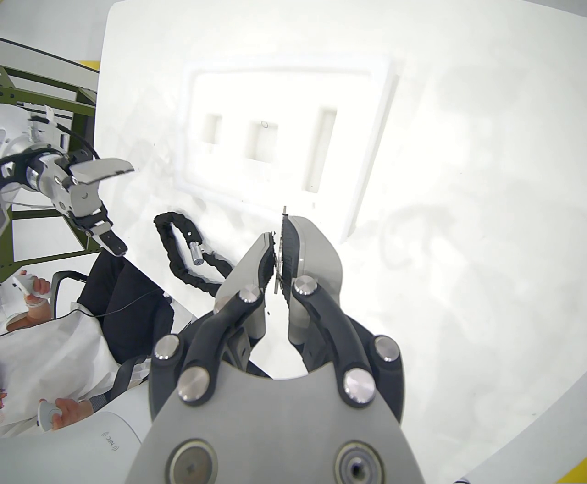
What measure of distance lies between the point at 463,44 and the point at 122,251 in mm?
487

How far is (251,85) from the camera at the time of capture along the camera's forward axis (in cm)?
29.4

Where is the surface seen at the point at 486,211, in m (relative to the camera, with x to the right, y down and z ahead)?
(0.219, -0.023, 0.217)

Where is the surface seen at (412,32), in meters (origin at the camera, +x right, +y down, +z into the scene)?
(0.144, -0.220, 0.218)

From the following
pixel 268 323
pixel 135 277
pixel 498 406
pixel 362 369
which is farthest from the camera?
pixel 135 277

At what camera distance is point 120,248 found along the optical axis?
0.310 m

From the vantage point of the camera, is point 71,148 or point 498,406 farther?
point 71,148

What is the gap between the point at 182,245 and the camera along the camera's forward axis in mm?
459

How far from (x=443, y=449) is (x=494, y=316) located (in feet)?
0.717

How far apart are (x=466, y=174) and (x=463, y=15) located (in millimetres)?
164

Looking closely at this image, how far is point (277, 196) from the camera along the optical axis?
300 mm

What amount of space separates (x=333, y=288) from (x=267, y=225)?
27.6 centimetres

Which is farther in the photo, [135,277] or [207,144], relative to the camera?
[135,277]

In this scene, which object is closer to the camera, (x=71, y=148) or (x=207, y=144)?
(x=207, y=144)

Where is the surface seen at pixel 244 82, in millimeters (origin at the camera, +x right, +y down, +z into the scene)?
(-52, -209, 298)

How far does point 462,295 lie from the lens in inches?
9.44

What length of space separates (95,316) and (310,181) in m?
0.881

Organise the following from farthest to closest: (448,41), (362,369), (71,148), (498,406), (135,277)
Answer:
(71,148) → (135,277) → (498,406) → (448,41) → (362,369)

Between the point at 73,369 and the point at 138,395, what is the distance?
407 mm

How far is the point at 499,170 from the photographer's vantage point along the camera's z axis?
0.205m

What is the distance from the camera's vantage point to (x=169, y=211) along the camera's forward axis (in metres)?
0.440

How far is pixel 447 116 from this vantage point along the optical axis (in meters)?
0.219

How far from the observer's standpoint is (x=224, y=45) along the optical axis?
328 mm
